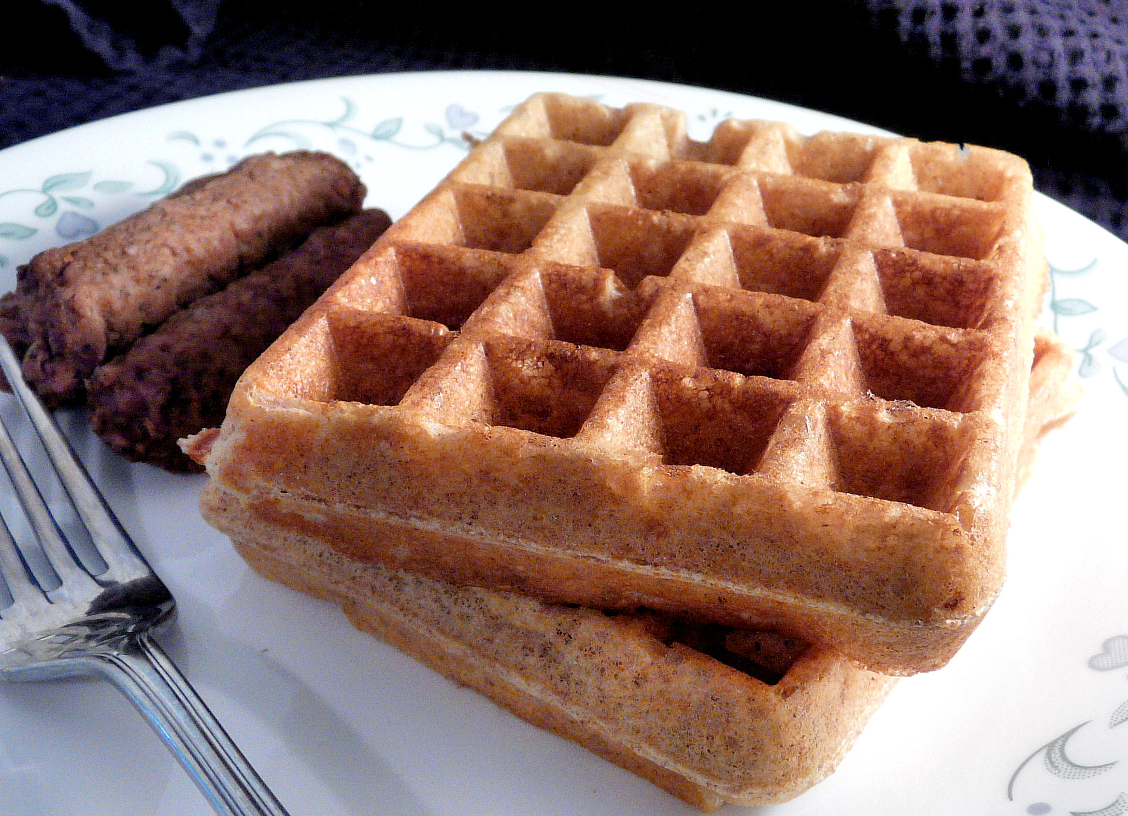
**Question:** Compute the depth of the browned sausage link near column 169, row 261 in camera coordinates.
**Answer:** about 29.1cm

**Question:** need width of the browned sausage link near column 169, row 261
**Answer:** about 1.8cm

